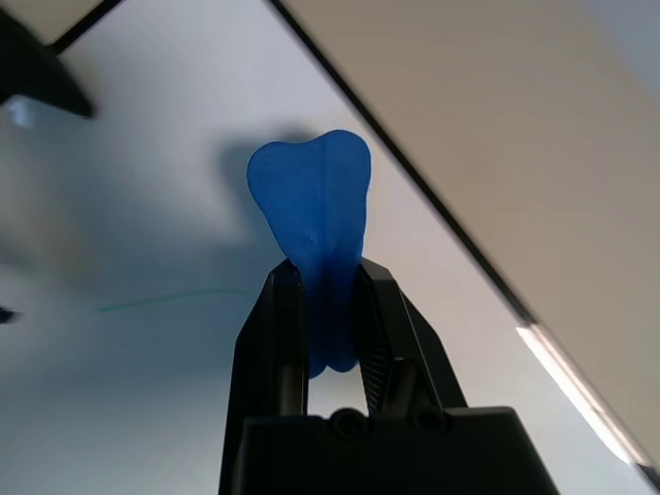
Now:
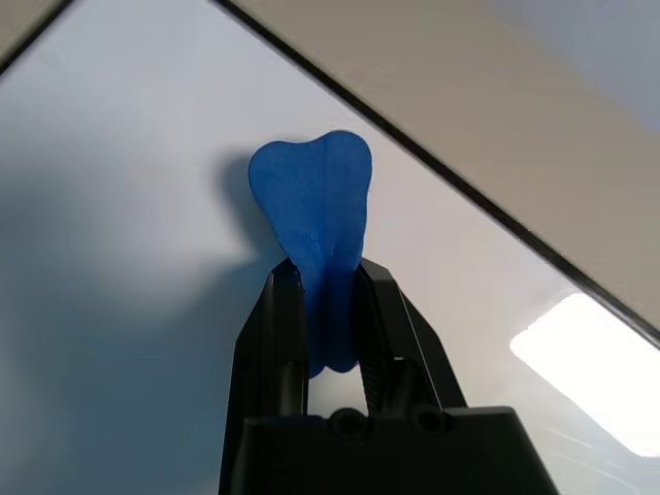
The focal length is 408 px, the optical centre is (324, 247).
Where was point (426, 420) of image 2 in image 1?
on the gripper
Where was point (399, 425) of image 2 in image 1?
on the gripper
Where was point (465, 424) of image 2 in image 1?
on the gripper
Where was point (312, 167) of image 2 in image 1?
moved
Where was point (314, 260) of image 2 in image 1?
moved
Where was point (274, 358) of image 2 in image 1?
on the gripper
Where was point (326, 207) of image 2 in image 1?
moved
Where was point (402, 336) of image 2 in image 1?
on the gripper
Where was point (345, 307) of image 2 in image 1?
moved
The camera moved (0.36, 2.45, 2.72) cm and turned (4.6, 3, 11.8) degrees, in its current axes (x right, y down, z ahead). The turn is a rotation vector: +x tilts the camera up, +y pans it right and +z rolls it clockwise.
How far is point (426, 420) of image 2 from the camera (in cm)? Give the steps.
Match in image 1: it moves with the camera, so can't triangulate
Estimated depth ~ 6.8 cm
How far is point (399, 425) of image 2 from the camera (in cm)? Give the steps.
Match in image 1: it moves with the camera, so can't triangulate
Estimated depth ~ 6.5 cm
